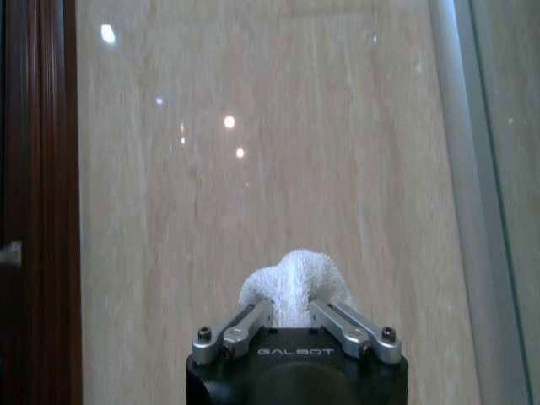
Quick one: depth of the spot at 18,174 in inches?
approx. 13.4 inches
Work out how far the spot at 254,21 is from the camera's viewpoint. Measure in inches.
approx. 14.8 inches
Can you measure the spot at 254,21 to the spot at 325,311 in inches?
approx. 13.0 inches
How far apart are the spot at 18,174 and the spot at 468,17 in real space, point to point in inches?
approx. 23.1 inches
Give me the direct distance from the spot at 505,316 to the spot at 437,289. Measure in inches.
approx. 2.7 inches
